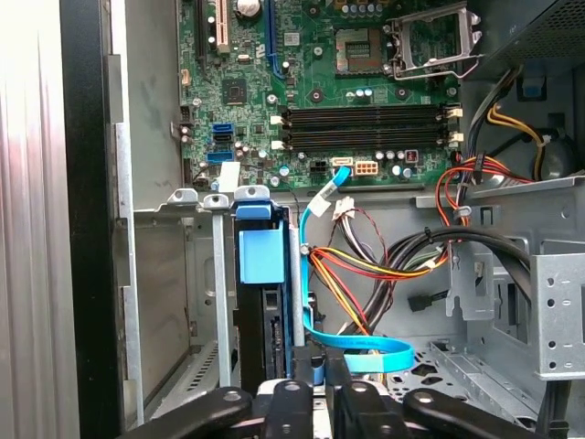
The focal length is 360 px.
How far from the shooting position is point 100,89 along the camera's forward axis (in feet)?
0.522

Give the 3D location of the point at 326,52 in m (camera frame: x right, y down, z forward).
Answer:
(0.030, -0.150, 0.313)

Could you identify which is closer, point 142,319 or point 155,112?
point 142,319

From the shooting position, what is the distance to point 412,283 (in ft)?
1.081

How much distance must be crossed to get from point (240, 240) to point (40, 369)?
0.986 ft

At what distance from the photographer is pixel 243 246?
174 mm

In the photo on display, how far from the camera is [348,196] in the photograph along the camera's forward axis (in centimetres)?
31.5

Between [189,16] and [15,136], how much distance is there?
7.75 inches

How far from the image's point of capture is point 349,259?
25.9 cm

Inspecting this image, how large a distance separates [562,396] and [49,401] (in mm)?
409

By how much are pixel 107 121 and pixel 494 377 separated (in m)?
0.300

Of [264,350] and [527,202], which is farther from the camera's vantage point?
[527,202]

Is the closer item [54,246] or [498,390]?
[498,390]

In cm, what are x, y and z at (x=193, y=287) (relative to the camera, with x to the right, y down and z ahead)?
(-9.1, 5.7, 32.9)

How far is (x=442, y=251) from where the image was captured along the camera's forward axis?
285mm

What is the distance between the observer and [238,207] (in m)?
0.176

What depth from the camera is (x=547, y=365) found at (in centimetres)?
17.1

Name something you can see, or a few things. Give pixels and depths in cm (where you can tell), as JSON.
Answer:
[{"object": "blue flat cable", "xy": [352, 344]}, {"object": "disk", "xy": [263, 275], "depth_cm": 17.6}, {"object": "green motherboard", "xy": [311, 91], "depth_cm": 31.3}]
